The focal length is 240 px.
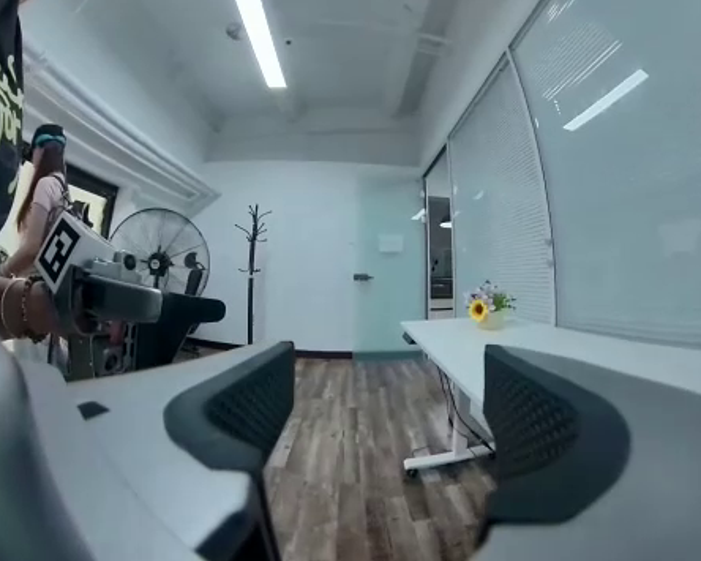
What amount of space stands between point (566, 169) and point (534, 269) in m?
0.488

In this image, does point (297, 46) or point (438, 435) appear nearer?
point (438, 435)

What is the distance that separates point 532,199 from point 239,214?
125.33 inches

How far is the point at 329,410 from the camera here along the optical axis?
176.4 centimetres

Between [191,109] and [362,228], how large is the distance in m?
2.911

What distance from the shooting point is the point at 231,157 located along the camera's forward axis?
300.6 cm

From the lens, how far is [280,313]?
2.917 m

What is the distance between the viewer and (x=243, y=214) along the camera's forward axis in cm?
296.2

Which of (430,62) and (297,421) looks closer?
(297,421)

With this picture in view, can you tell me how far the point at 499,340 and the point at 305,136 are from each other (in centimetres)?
337.0

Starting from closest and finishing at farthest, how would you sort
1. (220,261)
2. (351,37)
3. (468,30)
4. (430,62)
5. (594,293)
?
(594,293) → (468,30) → (351,37) → (430,62) → (220,261)

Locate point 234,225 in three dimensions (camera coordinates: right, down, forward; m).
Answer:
(-1.543, -0.675, 2.964)

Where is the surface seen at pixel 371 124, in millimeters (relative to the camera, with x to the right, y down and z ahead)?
(263, -2242, 2938)

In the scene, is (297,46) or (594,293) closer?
(594,293)

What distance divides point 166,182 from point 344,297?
2.645m

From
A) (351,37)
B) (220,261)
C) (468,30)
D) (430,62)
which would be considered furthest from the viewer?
(220,261)

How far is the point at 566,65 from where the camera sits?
0.483 metres

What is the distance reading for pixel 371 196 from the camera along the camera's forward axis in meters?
2.886

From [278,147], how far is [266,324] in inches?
93.52

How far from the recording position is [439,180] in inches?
101.31

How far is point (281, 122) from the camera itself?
2.989 metres

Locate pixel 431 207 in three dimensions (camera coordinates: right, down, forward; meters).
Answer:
(1.044, -0.918, 2.826)

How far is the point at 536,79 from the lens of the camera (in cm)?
68.3
